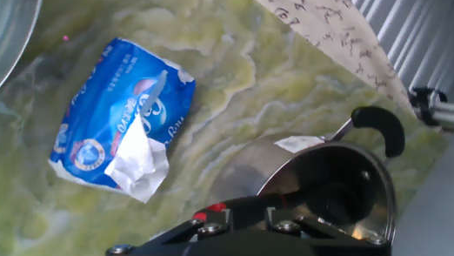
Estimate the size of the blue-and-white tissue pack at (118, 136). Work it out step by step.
Real size ≈ 14.2 cm
Opposite edges: (100, 187), (148, 52)
Size in pixels = √((148 - 100)² + (187 - 52)²) = 143 px
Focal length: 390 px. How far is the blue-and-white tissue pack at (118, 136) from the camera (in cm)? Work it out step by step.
Depth = focal length × real size / size in pixels = 390 × 14.2 / 143 = 38.7 cm
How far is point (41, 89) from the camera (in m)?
0.386
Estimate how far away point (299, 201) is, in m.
0.452
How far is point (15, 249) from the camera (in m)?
0.397
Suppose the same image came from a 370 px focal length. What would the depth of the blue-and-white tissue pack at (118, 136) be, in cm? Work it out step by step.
Depth = focal length × real size / size in pixels = 370 × 14.2 / 143 = 36.7 cm
